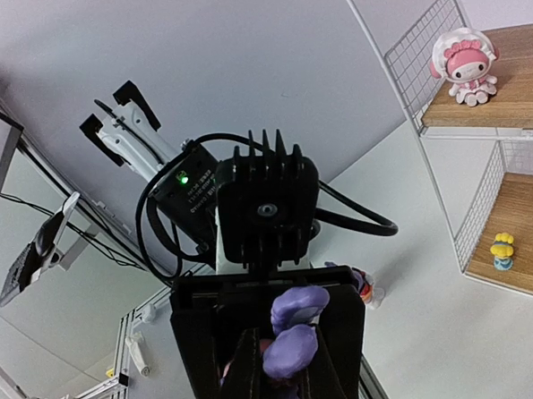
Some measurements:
Viewing the camera frame through a mirror by mistake, on which side of the gripper would the bunny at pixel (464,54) seem to be, right or left?
left

To grab the bunny, should the operator jog the gripper to the left or right, as seen in the camera image?
right

